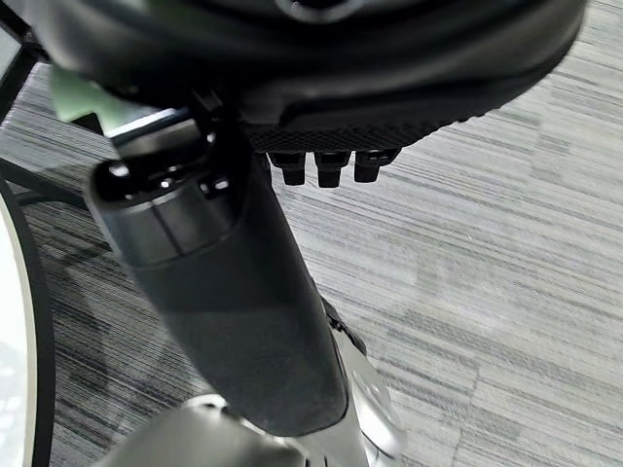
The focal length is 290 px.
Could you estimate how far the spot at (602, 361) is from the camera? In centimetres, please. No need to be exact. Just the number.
53

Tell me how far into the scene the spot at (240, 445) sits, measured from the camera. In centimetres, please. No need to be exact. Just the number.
15

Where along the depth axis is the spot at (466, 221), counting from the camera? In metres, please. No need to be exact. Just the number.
0.61

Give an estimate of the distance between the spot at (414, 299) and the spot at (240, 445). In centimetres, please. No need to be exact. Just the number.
51

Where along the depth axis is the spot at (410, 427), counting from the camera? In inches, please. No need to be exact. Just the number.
21

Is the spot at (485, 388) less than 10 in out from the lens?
no

